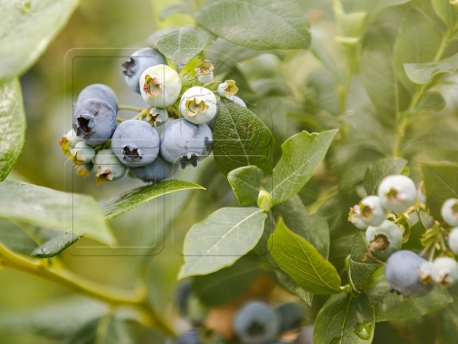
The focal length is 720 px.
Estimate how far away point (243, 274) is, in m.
0.276
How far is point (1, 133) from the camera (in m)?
0.218
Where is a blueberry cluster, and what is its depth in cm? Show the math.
Pixel: (141, 132)
Endpoints: (67, 155), (235, 85)
Size in pixels = sqrt((235 - 67)^2 + (155 - 85)^2) = 182 px
True size: about 5.2 cm
Distance from the camera = focal length * true size / size in pixels = 720 * 5.2 / 182 = 20.6 cm
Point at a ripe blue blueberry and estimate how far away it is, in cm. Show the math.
Pixel: (185, 142)
Endpoints: (161, 144), (211, 140)
Size in pixels = sqrt((211 - 161)^2 + (144 - 140)^2) = 50 px
True size: about 1.4 cm
Distance from the camera = focal length * true size / size in pixels = 720 * 1.4 / 50 = 20.2 cm
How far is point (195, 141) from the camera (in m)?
0.203
